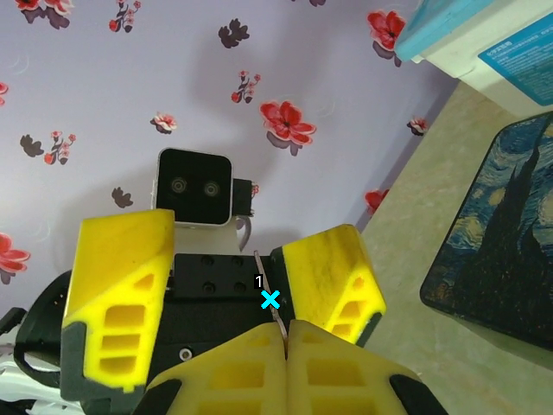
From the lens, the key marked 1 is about 170 millimeters away.
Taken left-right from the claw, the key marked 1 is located 6 millimeters to the left.
